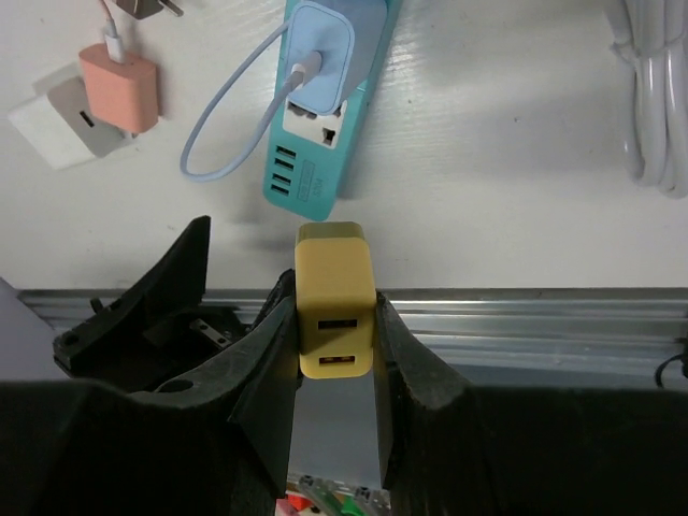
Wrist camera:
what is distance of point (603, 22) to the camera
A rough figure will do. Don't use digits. nineteen centimetres
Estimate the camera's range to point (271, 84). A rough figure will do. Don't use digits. twenty-six centimetres
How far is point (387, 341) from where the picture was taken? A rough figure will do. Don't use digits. ten centimetres
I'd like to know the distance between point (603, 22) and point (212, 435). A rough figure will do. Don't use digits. twenty-three centimetres
